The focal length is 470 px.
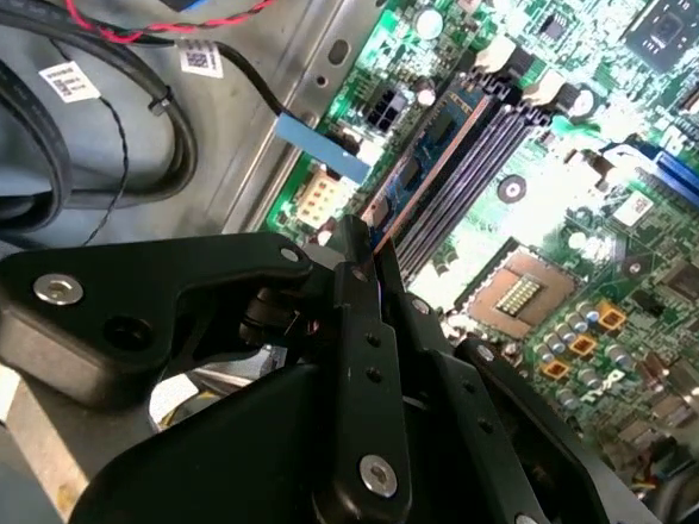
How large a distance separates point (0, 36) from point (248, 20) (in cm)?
8.5

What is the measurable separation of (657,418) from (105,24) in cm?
31.9

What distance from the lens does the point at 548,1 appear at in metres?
0.154

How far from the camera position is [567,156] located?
18.3cm

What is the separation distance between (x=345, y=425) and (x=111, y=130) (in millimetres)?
164

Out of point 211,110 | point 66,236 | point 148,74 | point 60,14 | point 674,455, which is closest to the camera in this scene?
point 60,14

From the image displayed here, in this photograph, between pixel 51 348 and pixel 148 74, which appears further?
pixel 148 74

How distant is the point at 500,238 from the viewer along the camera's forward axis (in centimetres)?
20.1

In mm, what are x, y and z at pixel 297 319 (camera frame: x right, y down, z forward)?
(-12, 13, 109)

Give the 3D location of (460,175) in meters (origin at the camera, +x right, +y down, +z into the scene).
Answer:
(0.042, -0.033, 0.180)

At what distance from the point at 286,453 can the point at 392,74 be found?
13.5 centimetres

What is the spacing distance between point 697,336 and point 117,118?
0.925 feet

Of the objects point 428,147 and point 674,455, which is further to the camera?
point 674,455

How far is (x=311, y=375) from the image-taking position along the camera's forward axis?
85 millimetres

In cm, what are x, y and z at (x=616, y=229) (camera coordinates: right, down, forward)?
(11.4, -1.4, 20.2)

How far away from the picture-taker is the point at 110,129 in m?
0.180

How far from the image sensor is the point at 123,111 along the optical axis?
176 millimetres

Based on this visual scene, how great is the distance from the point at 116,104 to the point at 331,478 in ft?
0.549

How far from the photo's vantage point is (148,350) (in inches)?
2.61

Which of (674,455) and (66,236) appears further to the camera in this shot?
(674,455)

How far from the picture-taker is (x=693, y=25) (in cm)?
16.1

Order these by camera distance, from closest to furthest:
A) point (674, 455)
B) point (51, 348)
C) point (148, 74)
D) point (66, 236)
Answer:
point (51, 348) < point (148, 74) < point (66, 236) < point (674, 455)

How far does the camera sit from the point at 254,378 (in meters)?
0.246
